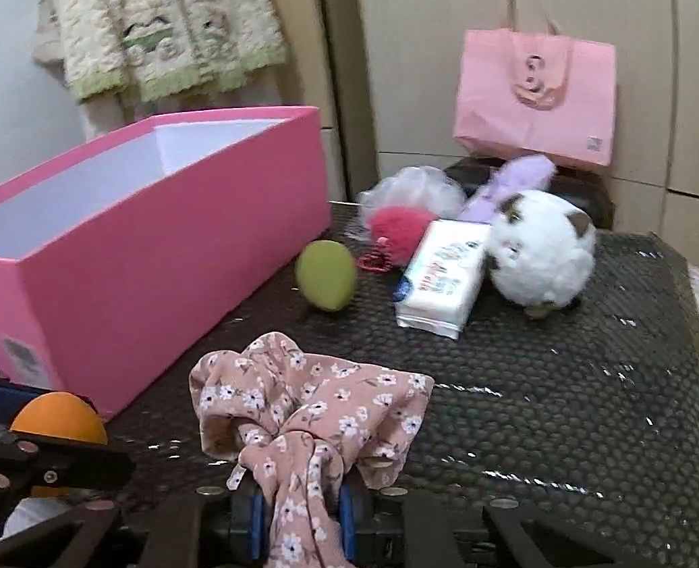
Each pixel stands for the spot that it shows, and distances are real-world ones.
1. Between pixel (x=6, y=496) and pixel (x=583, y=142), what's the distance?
~38.5 in
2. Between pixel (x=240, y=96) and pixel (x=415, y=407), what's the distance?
~51.3 in
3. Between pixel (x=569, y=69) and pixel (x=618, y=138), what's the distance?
~8.2 in
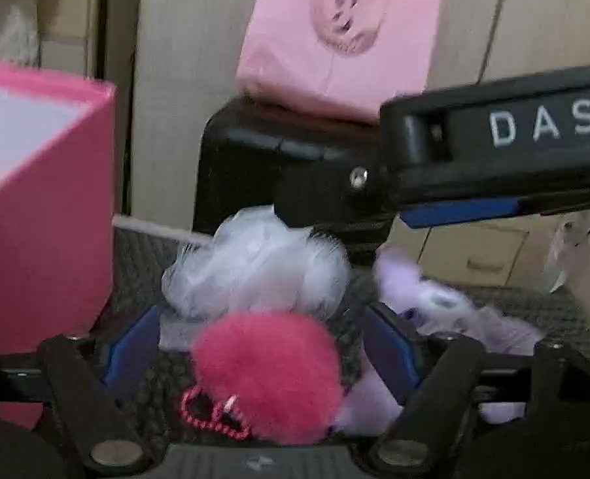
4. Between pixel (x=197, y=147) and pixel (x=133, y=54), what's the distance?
~9.9 in
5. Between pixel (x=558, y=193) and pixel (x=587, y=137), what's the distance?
~0.9 in
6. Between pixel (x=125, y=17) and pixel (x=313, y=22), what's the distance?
~17.2 in
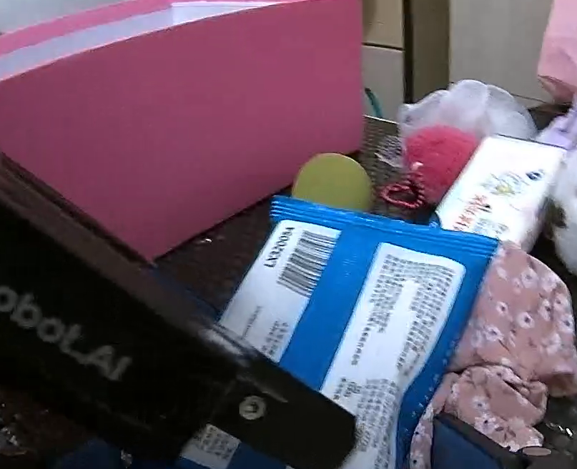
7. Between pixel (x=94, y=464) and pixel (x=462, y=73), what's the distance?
~44.3 in
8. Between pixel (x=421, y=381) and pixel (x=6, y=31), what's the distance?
~61.9 in
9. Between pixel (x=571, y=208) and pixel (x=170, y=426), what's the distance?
~8.0 in
